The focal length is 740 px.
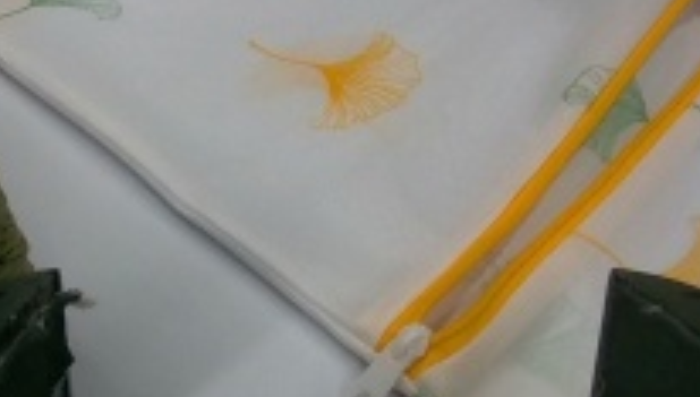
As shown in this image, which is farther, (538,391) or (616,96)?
(616,96)

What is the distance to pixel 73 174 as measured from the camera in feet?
0.715

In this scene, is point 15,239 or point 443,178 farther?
point 443,178

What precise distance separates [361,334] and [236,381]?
3.5cm

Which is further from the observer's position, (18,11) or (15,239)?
(18,11)

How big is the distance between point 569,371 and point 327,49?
14.4 centimetres

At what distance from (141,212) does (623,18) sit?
20.8 cm

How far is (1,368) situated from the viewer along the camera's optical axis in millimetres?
74

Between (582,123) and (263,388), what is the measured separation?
149mm

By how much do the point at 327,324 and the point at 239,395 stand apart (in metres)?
0.031

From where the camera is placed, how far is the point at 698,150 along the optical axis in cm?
26.3

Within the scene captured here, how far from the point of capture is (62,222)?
0.205m

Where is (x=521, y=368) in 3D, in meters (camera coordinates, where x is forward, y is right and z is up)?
(0.191, 0.043, -0.044)

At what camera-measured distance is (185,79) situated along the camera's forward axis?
25.4 centimetres

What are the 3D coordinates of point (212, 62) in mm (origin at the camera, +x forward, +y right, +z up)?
(263, -49, 48)

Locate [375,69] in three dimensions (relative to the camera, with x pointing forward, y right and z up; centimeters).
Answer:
(27.1, 0.8, 4.6)

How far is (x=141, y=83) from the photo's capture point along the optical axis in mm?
250

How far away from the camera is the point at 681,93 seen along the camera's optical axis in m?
0.283

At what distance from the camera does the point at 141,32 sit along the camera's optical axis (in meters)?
0.270

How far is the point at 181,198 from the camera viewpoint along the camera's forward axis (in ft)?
0.710

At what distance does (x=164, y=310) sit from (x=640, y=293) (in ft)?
0.430
